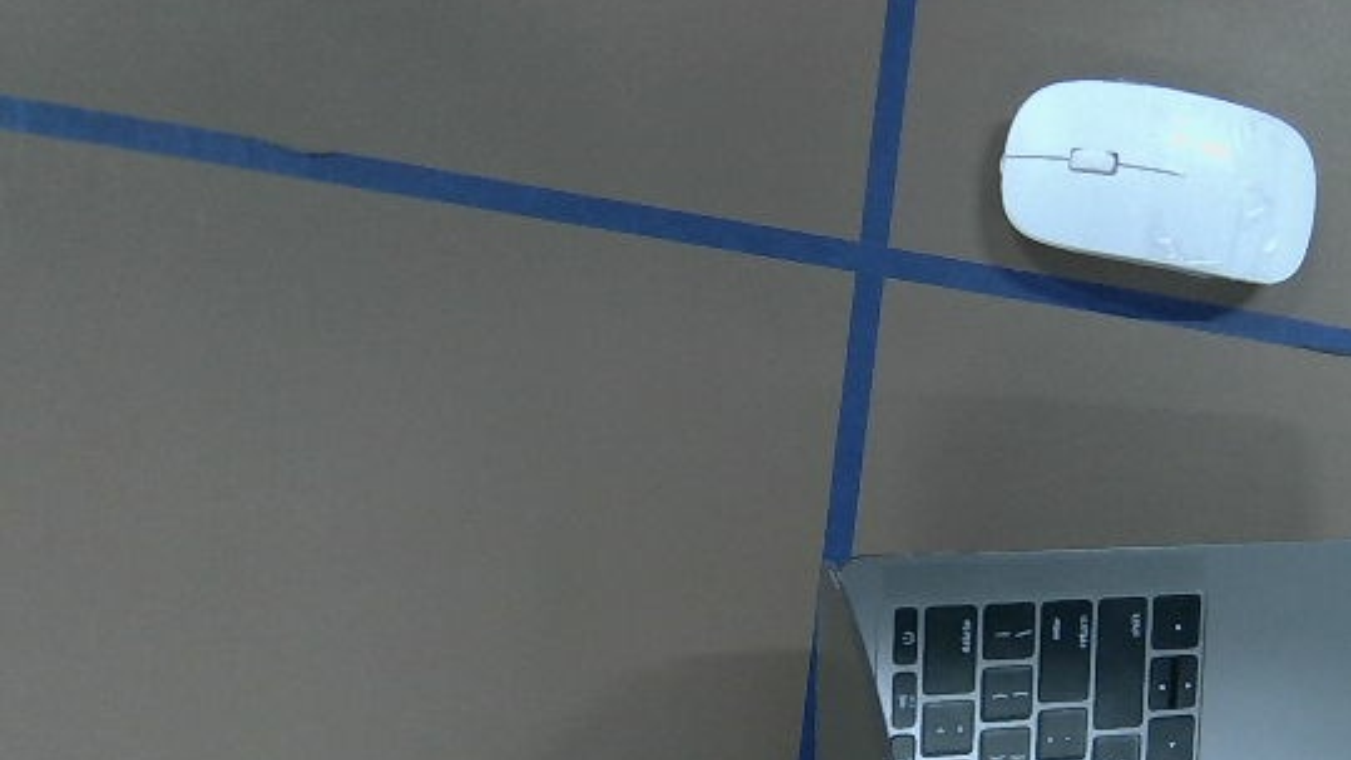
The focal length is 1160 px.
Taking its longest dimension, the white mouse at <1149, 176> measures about 10.9 cm.
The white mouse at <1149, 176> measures 5.7 cm across.
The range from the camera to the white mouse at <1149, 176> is 38.3 cm.
